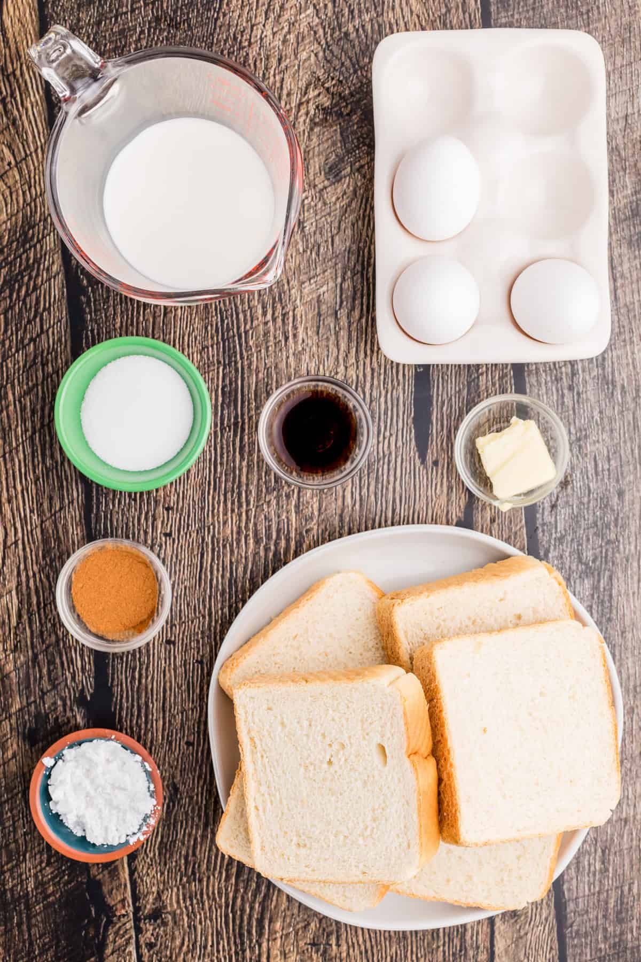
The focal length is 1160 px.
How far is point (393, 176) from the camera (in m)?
0.614
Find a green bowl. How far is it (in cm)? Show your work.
Location: (77, 395)
Edges: (57, 392), (205, 440)
Size in pixels = sqrt((205 - 57)^2 + (440 - 392)^2) = 156 px
True size ≈ 8.3 cm
Depth = focal length * true size / size in pixels = 1160 * 8.3 / 156 = 61.7 cm
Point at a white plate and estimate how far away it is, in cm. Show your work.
Location: (389, 573)
Edges: (366, 533), (381, 928)
Size in pixels = sqrt((381 - 366)^2 + (928 - 533)^2) = 395 px
True size ≈ 21.7 cm
Depth = focal length * true size / size in pixels = 1160 * 21.7 / 395 = 63.7 cm
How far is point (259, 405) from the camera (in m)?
0.646
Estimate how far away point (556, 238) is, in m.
0.622
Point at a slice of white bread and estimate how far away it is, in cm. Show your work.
Location: (522, 732)
Edges: (514, 628), (528, 836)
Size in pixels = sqrt((528 - 514)^2 + (836 - 628)^2) = 208 px
True size ≈ 10.9 cm
Depth = focal length * true size / size in pixels = 1160 * 10.9 / 208 = 60.8 cm
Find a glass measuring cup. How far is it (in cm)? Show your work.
Location: (133, 110)
Edges: (29, 55), (294, 224)
Size in pixels = sqrt((294 - 29)^2 + (224 - 55)^2) = 314 px
True size ≈ 15.4 cm
Depth = focal length * true size / size in pixels = 1160 * 15.4 / 314 = 56.9 cm
